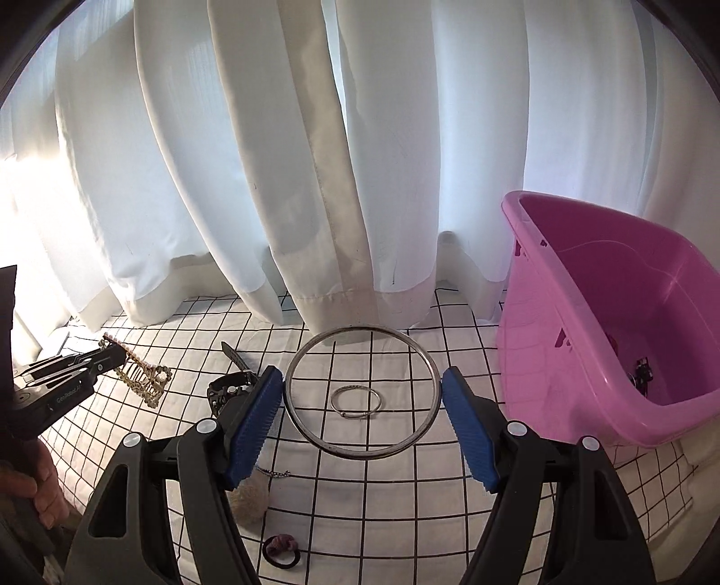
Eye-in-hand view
Prompt: In three-dimensional space, how far apart are pixel (401, 77) and pixel (474, 449)? Round it.
Response: 25cm

Prompt: What's the depth to pixel (474, 449)? Round it.
Response: 7cm

Prompt: Say how much deeper pixel (446, 178) sits than pixel (592, 361). Round it.
Response: 22cm

Prompt: How much extra depth does pixel (261, 333) have over pixel (322, 307)? Round it.
Response: 6cm

Prompt: Which of these is closer to the viewer: pixel (238, 203) or pixel (401, 77)?
Response: pixel (401, 77)

